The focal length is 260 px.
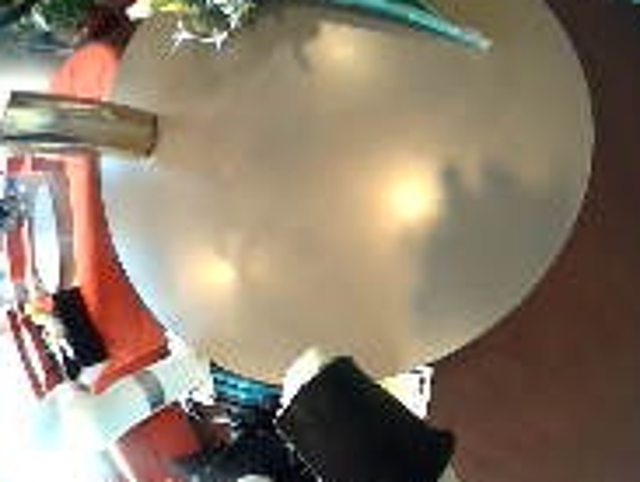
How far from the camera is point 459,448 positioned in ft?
2.967

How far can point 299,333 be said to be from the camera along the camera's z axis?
346 millimetres

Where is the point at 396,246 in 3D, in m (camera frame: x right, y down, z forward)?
(0.086, 0.004, 0.296)

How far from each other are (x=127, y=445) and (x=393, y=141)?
187.7cm

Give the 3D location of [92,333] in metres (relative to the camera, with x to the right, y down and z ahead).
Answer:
(-0.951, 0.339, 0.814)

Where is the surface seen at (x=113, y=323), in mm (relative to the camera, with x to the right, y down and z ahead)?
(-889, 313, 894)

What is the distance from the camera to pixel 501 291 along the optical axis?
0.830ft

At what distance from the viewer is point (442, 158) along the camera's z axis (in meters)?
0.275

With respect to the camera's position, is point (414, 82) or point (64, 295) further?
point (64, 295)

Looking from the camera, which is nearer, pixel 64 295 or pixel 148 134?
pixel 148 134

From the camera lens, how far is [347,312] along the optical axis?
31.9 cm

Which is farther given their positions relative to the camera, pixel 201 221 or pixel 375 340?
pixel 201 221

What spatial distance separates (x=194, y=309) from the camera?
42.2 centimetres

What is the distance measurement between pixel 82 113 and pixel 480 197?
55.2cm

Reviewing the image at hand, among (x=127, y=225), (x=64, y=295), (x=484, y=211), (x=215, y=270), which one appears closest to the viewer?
(x=484, y=211)

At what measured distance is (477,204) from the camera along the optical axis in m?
0.263

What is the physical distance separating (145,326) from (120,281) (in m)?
0.300

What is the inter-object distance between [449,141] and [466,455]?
4.487ft

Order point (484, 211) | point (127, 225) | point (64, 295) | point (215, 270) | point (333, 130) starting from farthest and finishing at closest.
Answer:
1. point (64, 295)
2. point (127, 225)
3. point (215, 270)
4. point (333, 130)
5. point (484, 211)

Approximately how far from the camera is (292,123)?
1.114ft

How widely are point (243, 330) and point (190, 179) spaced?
262mm

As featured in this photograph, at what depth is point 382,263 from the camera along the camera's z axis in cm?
30.2

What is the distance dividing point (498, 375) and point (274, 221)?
1.098 m
